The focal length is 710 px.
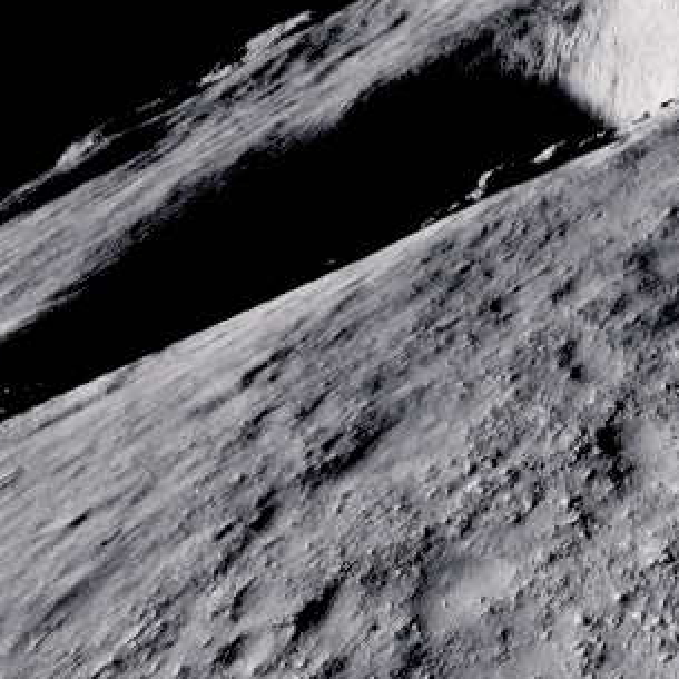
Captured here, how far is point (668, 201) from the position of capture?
37.0 ft

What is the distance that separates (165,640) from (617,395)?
5453 mm

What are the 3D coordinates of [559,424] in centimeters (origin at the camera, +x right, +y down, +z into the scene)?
(233, 89, 769)

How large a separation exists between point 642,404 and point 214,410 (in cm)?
744

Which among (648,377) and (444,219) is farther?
(444,219)

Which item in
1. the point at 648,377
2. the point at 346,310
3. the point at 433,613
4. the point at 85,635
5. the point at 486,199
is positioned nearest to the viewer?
the point at 433,613

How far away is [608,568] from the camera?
582 centimetres

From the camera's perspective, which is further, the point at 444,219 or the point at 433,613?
the point at 444,219

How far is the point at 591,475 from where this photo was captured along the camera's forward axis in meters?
6.82

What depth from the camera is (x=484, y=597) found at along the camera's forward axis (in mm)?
6116

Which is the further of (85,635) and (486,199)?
(486,199)

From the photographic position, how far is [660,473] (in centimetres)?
644

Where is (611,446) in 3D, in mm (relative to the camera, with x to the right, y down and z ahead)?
(2623, 1026, 7029)

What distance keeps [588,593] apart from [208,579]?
4343mm

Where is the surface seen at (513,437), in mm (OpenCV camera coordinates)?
(1882, 1057, 7870)

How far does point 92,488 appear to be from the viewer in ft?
39.7

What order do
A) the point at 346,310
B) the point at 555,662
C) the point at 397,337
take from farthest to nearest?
the point at 346,310 > the point at 397,337 > the point at 555,662

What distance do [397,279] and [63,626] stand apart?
8385 mm

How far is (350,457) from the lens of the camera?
29.8 ft

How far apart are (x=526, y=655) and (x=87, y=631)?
5.40 meters

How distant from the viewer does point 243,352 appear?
14.6m

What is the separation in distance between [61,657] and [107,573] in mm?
1299

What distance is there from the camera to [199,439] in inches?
464
